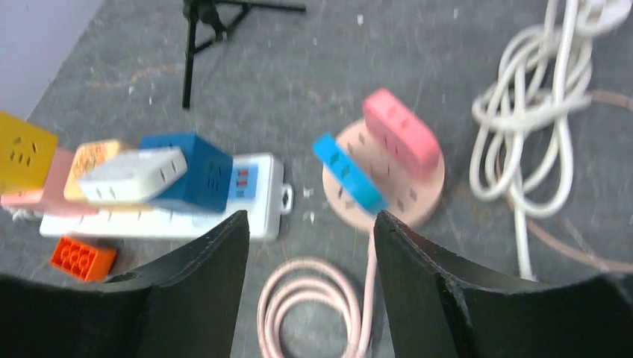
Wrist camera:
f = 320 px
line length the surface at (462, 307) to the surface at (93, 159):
33.2 cm
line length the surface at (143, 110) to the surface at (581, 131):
47.5 cm
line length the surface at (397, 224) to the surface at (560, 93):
20.1 cm
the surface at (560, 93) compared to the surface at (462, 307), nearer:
the surface at (462, 307)
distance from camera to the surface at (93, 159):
29.5 cm
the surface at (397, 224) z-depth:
12.0 cm
